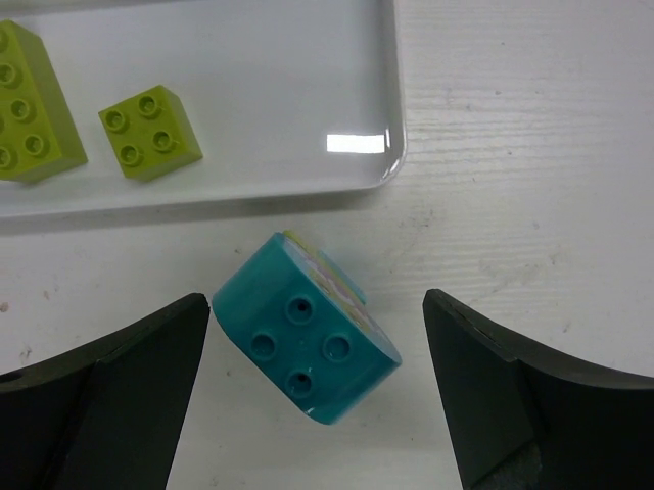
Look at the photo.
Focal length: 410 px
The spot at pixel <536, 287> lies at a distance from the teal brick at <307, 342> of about 13.0cm.
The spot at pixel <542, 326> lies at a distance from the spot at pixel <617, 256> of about 4.9cm.
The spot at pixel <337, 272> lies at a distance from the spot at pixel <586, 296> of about 12.1cm.
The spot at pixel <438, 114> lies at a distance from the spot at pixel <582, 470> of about 16.1cm.
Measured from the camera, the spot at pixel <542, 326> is 19.6cm away.
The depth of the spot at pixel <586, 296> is 19.3cm.
